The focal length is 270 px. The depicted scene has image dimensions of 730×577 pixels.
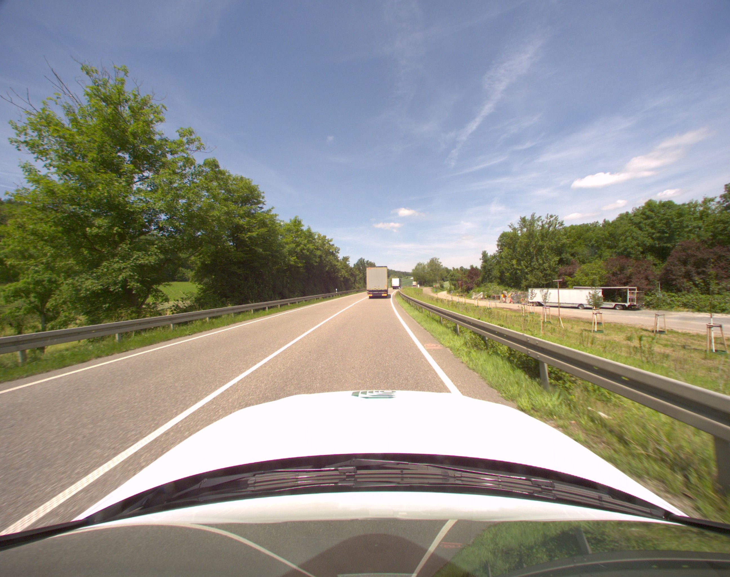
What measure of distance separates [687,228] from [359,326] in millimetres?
63261

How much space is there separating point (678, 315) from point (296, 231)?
47.4 metres

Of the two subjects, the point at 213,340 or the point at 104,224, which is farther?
the point at 104,224

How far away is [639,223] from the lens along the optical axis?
48754 millimetres

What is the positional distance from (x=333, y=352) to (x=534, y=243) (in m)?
69.4

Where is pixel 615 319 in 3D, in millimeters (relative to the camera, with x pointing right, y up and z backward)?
(28729, -3798, -31957)

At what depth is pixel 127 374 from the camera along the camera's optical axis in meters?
5.10

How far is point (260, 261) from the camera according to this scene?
73.1ft

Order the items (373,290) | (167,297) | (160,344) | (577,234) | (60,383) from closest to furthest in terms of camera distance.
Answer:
(60,383) < (160,344) < (167,297) < (373,290) < (577,234)

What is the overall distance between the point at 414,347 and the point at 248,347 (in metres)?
4.30

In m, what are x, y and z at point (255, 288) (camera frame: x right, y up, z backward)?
(-9.53, -0.12, -22.65)

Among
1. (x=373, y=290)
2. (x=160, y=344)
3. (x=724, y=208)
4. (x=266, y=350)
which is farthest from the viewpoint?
(x=724, y=208)

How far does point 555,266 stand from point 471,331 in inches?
2786

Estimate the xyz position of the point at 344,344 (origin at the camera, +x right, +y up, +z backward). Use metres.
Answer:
(-0.69, -1.53, -7.34)

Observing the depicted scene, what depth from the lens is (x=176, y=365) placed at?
559 centimetres

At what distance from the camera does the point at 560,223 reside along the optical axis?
59273 millimetres

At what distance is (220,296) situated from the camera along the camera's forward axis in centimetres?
2035

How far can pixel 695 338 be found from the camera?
22447 millimetres

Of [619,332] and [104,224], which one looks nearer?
[104,224]

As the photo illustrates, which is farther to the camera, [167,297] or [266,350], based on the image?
[167,297]

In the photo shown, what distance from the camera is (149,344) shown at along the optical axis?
7851mm

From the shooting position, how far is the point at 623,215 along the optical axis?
211ft

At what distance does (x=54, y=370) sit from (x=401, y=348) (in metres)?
7.23
